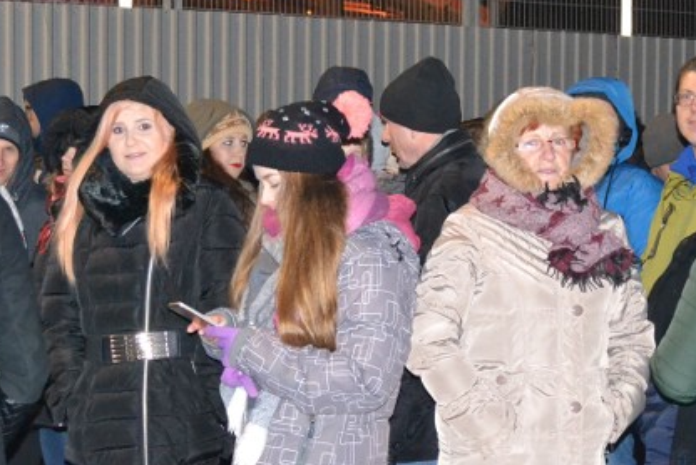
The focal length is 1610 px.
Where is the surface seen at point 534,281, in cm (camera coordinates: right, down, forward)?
(48, 13, 419)

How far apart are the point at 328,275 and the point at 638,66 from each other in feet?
29.7

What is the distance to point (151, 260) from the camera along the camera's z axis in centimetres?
467

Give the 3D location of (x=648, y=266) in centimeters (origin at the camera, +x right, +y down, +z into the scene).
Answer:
(102, 12, 546)

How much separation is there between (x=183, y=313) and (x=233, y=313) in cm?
14

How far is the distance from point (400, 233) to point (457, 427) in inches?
22.6

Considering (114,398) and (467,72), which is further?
(467,72)

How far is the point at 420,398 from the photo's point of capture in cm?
489

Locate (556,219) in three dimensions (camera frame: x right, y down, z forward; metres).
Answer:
(0.55, -0.03, 4.27)

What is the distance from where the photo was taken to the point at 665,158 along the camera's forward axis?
23.7 ft

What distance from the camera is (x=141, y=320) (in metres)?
4.66

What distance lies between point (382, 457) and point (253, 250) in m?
0.69

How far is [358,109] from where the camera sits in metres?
5.38

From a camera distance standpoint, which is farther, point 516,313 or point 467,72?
point 467,72

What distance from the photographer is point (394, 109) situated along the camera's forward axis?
5.44m

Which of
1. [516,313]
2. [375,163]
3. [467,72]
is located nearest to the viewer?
[516,313]

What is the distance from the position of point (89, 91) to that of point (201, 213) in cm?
658

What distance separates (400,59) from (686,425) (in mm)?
7726

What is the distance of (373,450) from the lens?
170 inches

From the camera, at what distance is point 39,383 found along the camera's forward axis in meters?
3.98

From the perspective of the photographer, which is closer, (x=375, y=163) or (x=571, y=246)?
(x=571, y=246)

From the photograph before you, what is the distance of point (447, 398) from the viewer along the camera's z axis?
416 centimetres

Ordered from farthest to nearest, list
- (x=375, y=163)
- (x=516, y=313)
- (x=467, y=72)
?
(x=467, y=72) → (x=375, y=163) → (x=516, y=313)
